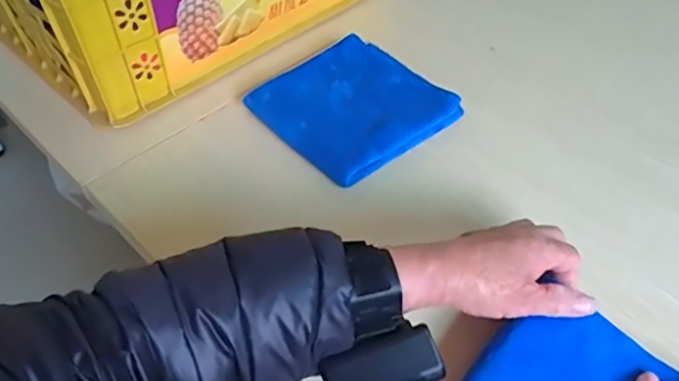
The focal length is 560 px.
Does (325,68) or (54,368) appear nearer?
(54,368)

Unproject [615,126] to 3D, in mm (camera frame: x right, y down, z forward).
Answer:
(292, -68, 596)

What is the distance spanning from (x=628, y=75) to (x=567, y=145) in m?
0.163

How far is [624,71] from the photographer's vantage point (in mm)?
668

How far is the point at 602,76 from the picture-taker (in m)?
0.661

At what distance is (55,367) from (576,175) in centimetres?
46.7

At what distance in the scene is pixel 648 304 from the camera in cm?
43.9

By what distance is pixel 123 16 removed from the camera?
53.2 cm

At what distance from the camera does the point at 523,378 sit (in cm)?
35.9

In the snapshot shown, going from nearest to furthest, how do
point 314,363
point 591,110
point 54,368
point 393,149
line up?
point 54,368
point 314,363
point 393,149
point 591,110

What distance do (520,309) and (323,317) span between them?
134mm

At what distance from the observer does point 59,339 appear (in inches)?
11.78

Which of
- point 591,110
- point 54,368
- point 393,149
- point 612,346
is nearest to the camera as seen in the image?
point 54,368

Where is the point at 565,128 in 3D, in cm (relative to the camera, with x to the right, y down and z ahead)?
(23.8, -6.5, 59.2)

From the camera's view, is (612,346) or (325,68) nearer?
(612,346)

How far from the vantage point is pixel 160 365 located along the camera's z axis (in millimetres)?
302

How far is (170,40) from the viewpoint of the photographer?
0.586 m

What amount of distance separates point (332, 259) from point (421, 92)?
31.8 centimetres

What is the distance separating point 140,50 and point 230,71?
132 millimetres

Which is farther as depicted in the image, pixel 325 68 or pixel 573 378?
pixel 325 68

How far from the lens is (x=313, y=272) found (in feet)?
1.058

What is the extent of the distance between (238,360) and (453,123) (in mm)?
370

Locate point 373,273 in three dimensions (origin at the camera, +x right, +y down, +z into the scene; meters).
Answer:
(0.020, 0.050, 0.342)
